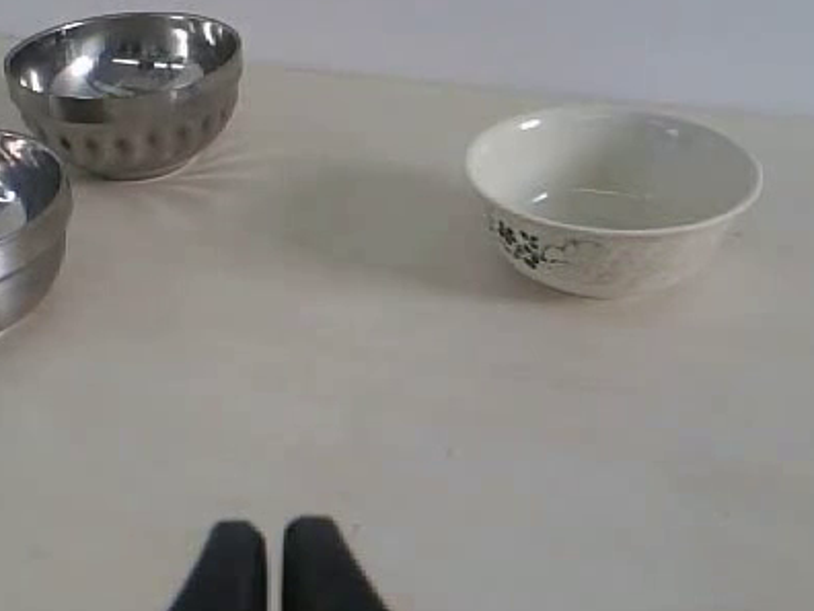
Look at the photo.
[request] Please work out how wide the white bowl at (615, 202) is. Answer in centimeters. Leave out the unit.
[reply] 11.2
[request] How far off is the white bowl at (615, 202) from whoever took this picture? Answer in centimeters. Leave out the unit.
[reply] 51.3
